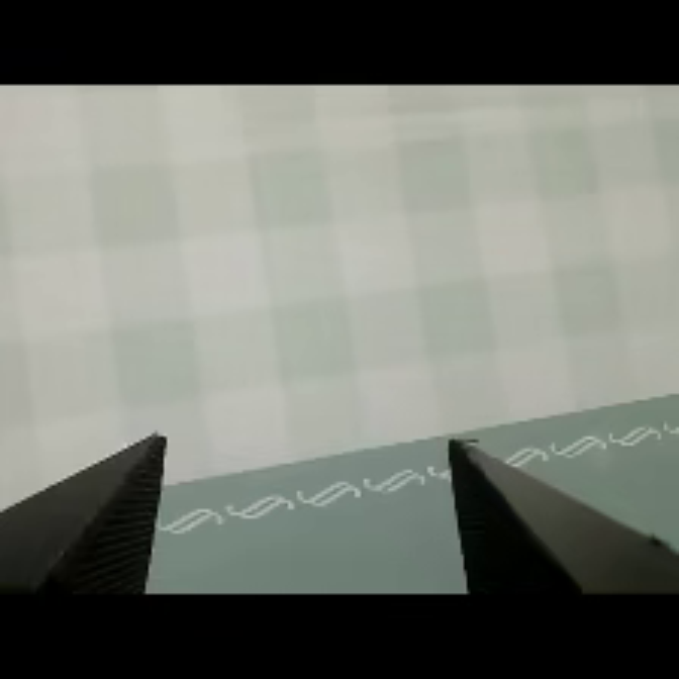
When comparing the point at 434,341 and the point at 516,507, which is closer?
the point at 516,507

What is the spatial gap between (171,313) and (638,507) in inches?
10.48

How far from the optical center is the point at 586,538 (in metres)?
0.084

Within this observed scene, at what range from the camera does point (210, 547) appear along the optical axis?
1.132 ft

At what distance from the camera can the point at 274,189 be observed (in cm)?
36.9

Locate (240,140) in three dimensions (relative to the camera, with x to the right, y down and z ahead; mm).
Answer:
(-38, -106, 368)

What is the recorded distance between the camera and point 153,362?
0.349m

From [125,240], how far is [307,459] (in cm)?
13.8

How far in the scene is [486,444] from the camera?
0.378 metres

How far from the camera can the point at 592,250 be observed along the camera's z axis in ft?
1.319

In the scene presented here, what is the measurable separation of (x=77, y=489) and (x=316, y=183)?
299mm

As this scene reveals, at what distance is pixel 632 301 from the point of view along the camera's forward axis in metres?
0.404

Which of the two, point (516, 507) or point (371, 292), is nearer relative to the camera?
point (516, 507)

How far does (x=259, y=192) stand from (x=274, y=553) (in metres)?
0.178

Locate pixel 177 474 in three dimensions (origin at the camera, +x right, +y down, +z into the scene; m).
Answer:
(-0.066, 0.058, 0.346)

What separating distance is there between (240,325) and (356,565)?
0.131 meters

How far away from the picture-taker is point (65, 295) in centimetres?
34.5

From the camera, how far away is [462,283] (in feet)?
1.262

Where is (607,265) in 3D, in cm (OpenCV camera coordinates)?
(16.1, -4.8, 40.3)

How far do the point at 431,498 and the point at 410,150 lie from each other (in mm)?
182

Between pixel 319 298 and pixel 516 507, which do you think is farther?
pixel 319 298
